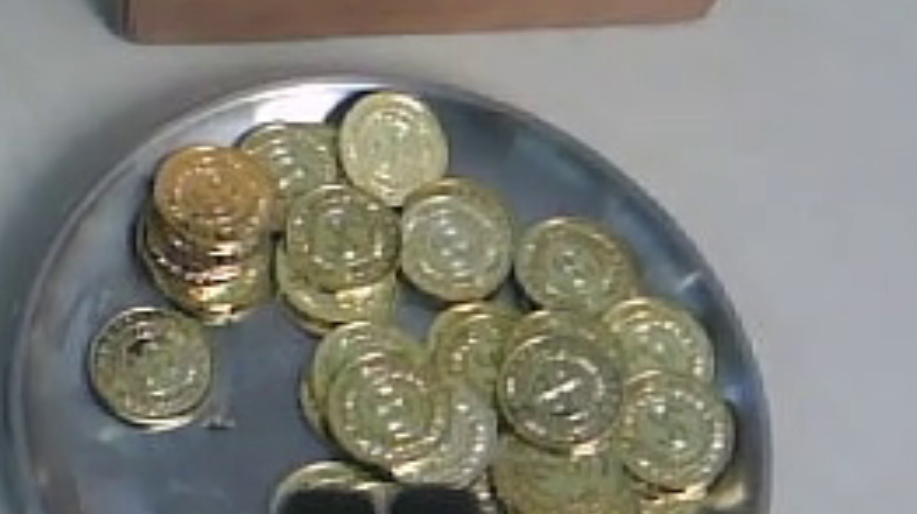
The camera sees the gold coin at <393, 148> at a depth of 499 millimetres.
The width of the gold coin at <393, 148> is 32 millimetres.
